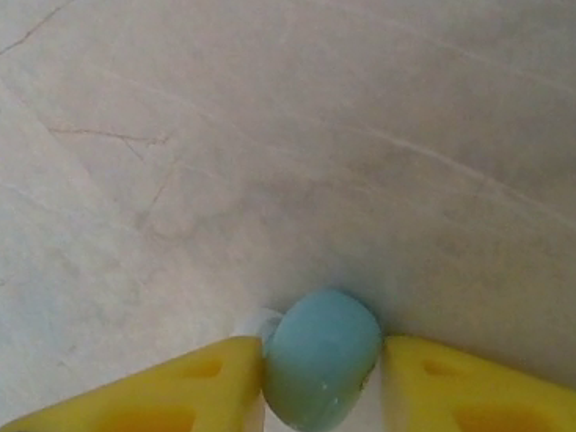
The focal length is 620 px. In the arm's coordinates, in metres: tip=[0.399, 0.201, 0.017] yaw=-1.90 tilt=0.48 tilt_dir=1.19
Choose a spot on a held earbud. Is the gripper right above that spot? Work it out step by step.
Held earbud: at (322, 360)
Where the gripper would land: (321, 366)
Error right in the picture ~ 0.003 m
Error up in the picture ~ 0.007 m
Picture right, in the arm's axes = (cos(yaw), sin(yaw)) = (cos(-1.90), sin(-1.90)) = (-0.323, -0.946)
Picture up, in the arm's axes = (-sin(yaw), cos(yaw)) = (0.946, -0.323)
Move = error right * picture right + error up * picture up = 0.003 * (-0.323, -0.946) + 0.007 * (0.946, -0.323) = (0.006, -0.005) m
Target = tip + move = (0.399, 0.201) + (0.006, -0.005) = (0.405, 0.196) m
Length of the move = sqrt(0.006**2 + (-0.005)**2) = 0.008 m
Lined up (within 0.02 m)? 0.008 < 0.02, so yes
